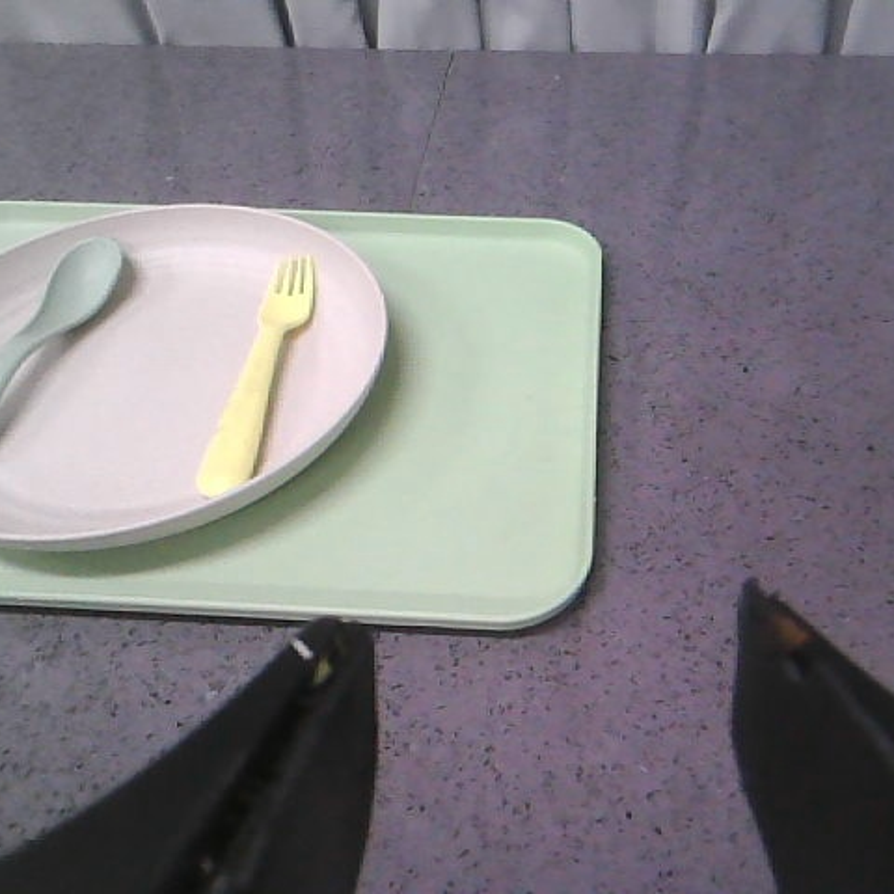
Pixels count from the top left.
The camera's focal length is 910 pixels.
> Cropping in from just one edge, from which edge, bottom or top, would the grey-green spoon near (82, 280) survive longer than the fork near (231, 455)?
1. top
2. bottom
2.
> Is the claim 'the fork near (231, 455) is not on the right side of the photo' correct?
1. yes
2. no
1.
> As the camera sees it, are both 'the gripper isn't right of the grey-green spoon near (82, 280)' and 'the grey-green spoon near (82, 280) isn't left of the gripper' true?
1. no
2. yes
1.
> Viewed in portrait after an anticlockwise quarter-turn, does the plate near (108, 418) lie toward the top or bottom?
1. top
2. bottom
2.
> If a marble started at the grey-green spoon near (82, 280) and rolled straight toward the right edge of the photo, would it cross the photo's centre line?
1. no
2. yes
2.
